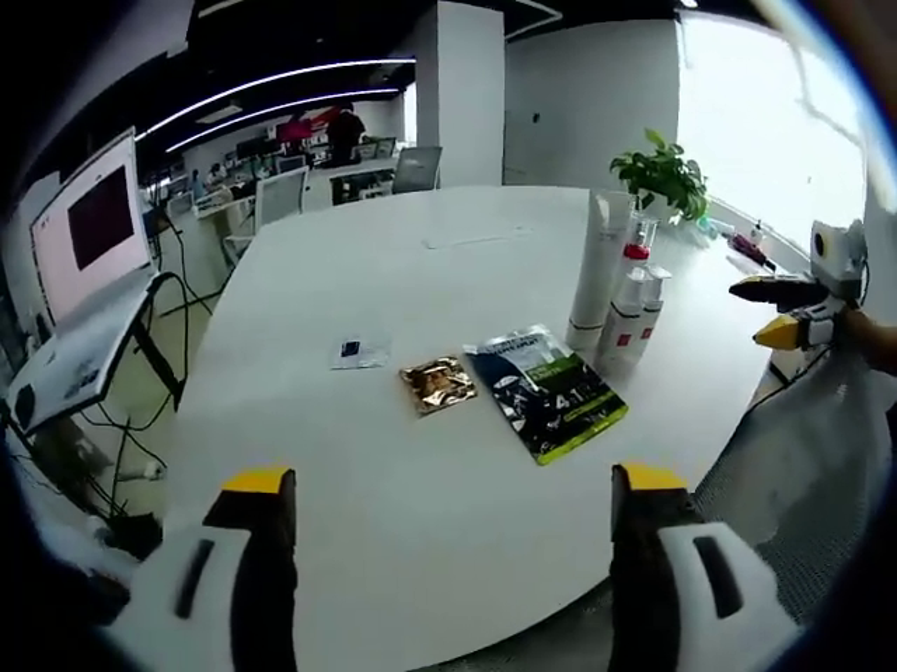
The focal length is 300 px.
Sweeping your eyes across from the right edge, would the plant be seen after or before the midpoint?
before
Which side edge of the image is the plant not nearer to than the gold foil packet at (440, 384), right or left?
left
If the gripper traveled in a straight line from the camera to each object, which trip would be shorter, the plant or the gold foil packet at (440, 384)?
the gold foil packet
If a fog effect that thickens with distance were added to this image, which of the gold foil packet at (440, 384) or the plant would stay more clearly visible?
the gold foil packet
